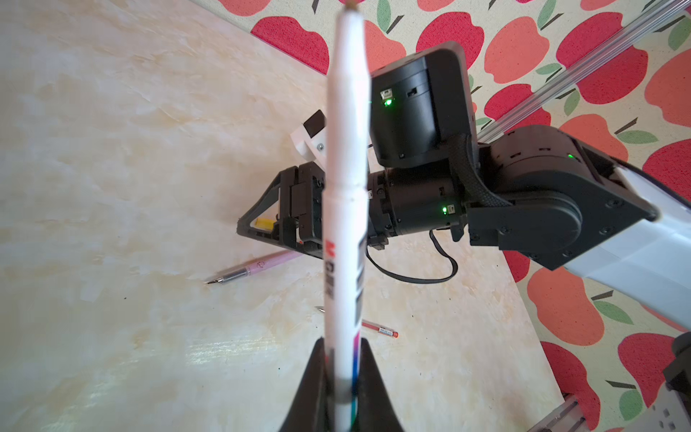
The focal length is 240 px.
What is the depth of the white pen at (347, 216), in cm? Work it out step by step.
Physical size ≈ 1.0 cm
Endpoints: (322, 216), (367, 217)
Size in the image = sqrt((367 - 322)^2 + (217 - 216)^2) = 45 px
Distance from the camera = focal length * physical size / size in the image = 240 * 1.0 / 45 = 5.3 cm
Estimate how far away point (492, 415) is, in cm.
41.6
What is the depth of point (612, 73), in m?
0.641
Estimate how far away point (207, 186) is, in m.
0.303
